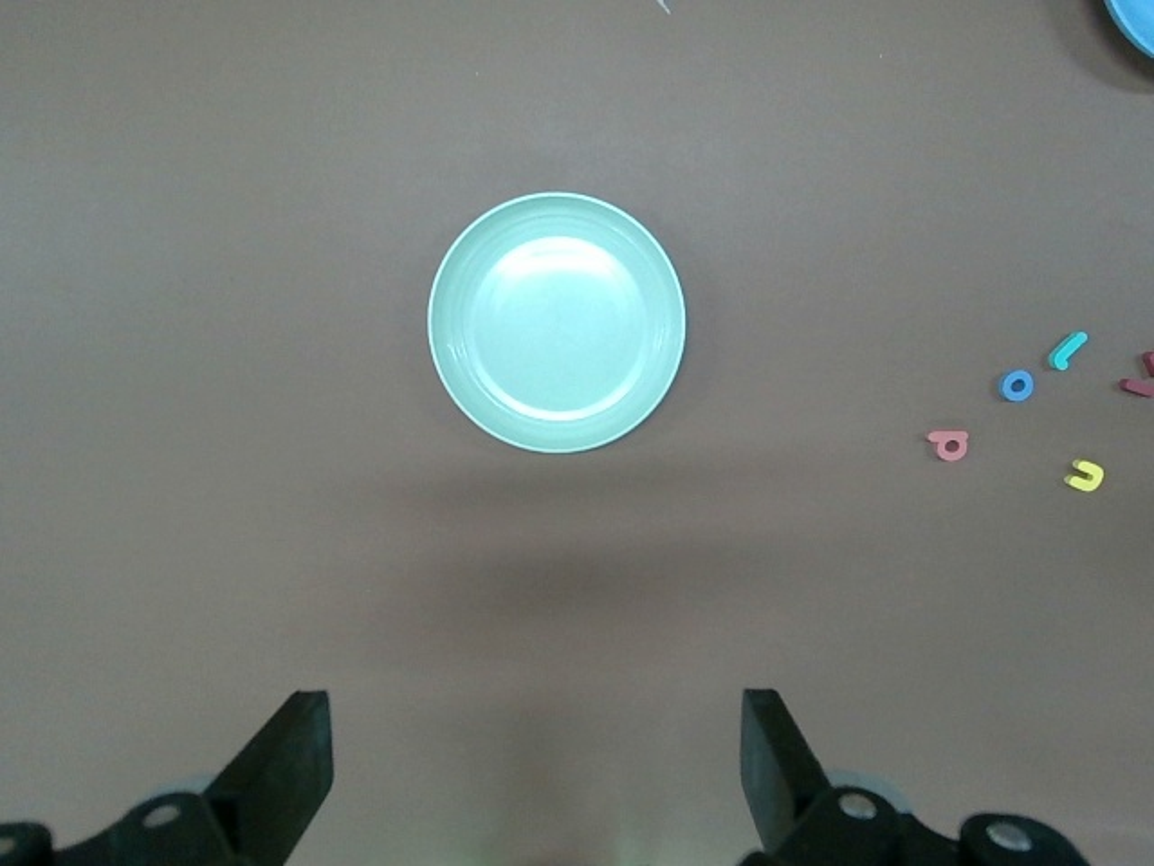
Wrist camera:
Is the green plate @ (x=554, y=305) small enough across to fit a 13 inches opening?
Yes.

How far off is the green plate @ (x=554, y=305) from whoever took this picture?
Roughly 551 millimeters.

